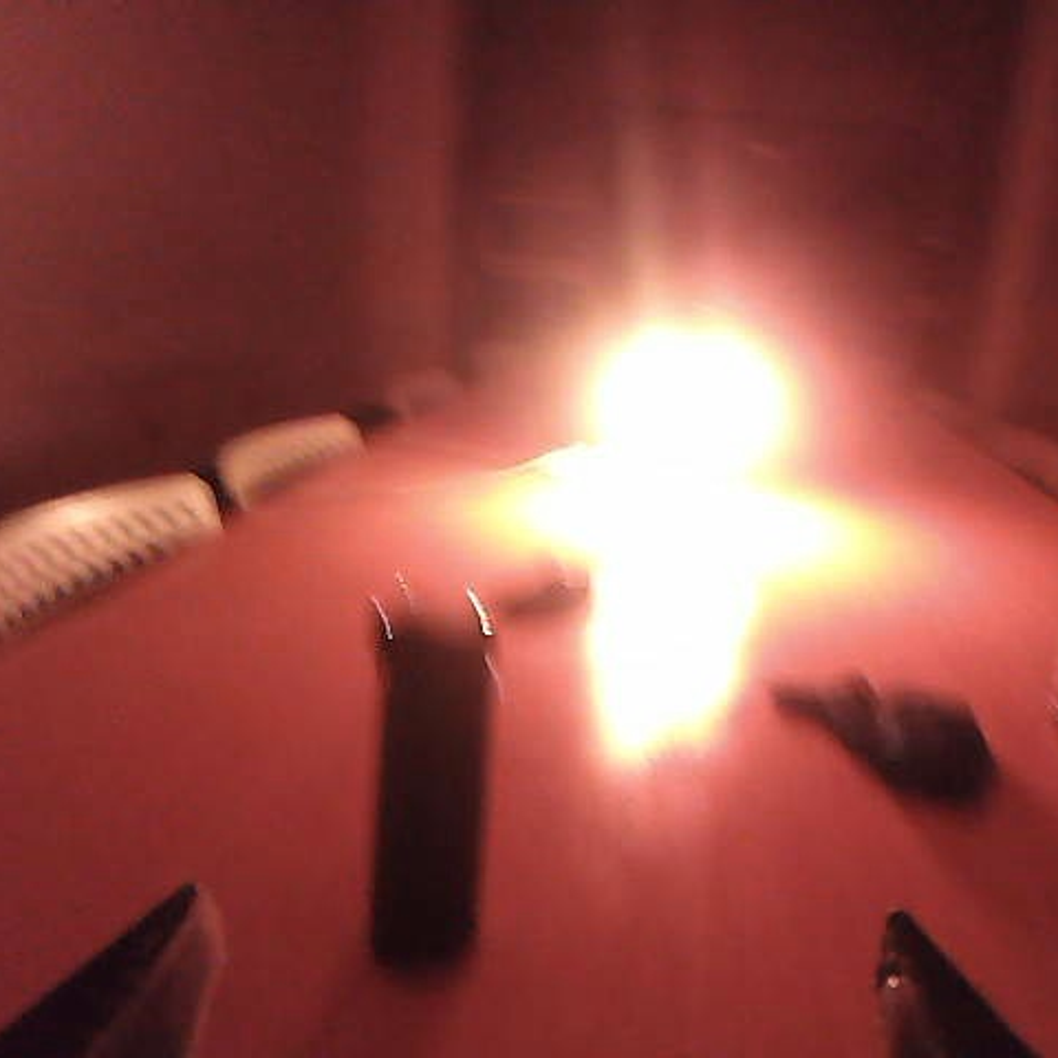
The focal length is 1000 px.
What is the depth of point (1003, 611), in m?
1.305
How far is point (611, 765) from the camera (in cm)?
84.4
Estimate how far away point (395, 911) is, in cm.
59.2
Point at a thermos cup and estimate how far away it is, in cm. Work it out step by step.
Position in the image: (435, 772)
Edges: (378, 775), (488, 775)
Size in pixels = 488 - 378 = 110 px
Real size ~ 6.2 cm
Depth = focal length * real size / size in pixels = 1000 * 6.2 / 110 = 56.4 cm
